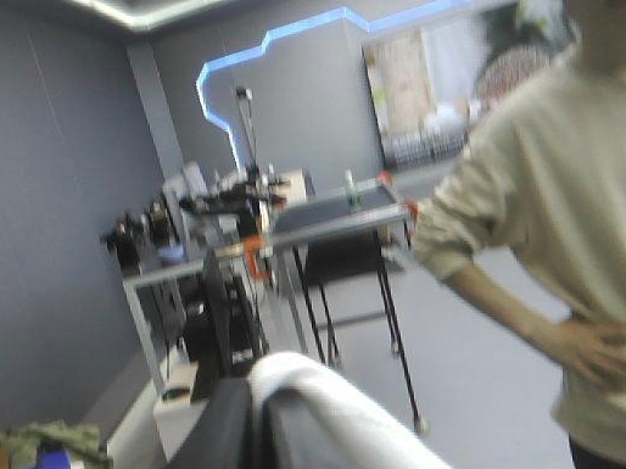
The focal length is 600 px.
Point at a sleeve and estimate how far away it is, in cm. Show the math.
Position in the image: (471, 216)
Edges: (433, 273), (520, 158)
Size in the image = sqrt((520 - 433)**2 + (273 - 158)**2) = 144 px
Physical size ~ 27.6 cm
Distance = focal length * physical size / size in the image = 600 * 27.6 / 144 = 115.0 cm
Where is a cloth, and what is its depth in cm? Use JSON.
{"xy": [547, 183], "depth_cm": 105.6}
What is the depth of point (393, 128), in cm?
601.2
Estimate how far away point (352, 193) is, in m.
3.71
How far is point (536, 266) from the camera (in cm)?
116.7
